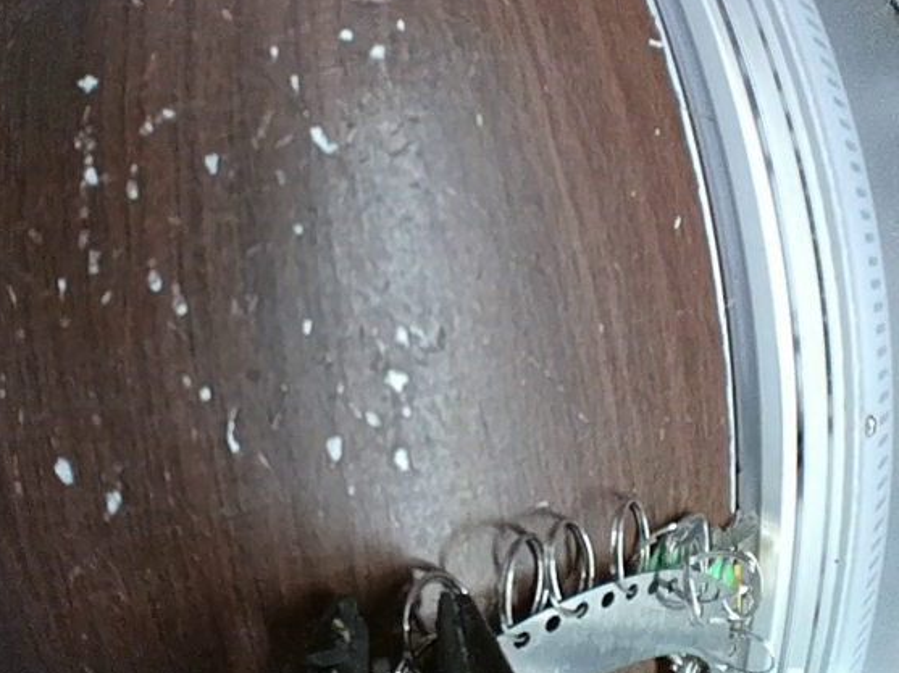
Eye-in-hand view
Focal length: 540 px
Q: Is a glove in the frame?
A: No.
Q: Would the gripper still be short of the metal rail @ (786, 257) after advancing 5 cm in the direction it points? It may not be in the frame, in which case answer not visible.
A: Yes.
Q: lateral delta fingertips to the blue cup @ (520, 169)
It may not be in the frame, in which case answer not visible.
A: not visible
